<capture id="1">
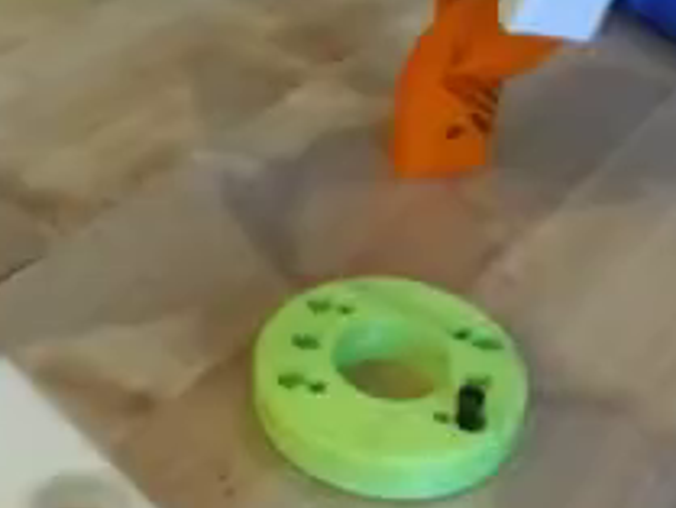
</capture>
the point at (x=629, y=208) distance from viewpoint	50.7 cm
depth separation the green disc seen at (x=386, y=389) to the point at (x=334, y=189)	9.5 cm
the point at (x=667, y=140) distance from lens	55.1 cm
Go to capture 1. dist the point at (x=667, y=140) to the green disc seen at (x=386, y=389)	21.9 cm
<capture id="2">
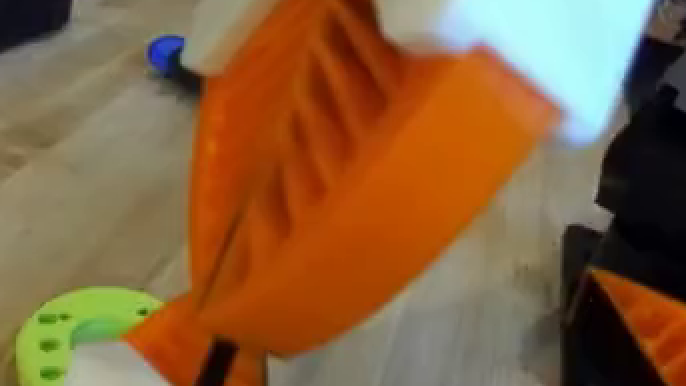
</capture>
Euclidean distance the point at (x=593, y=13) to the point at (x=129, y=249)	39.4 cm
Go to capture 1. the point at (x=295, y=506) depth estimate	36.6 cm
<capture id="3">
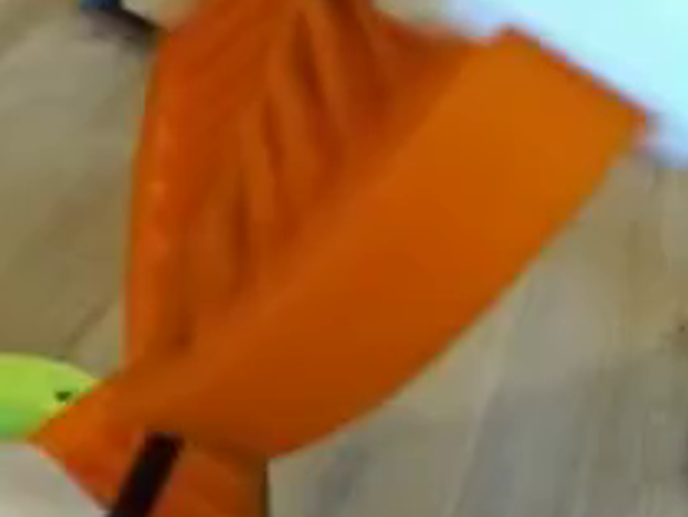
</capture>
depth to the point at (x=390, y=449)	42.2 cm
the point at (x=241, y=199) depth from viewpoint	11.9 cm
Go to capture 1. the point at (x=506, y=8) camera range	42.6 cm
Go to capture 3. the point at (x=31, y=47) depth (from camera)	62.2 cm
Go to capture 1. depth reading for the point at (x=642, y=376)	42.5 cm
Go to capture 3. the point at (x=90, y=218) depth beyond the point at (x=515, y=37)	40.6 cm
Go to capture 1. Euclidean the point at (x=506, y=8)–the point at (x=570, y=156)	12.3 cm
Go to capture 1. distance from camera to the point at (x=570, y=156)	53.2 cm
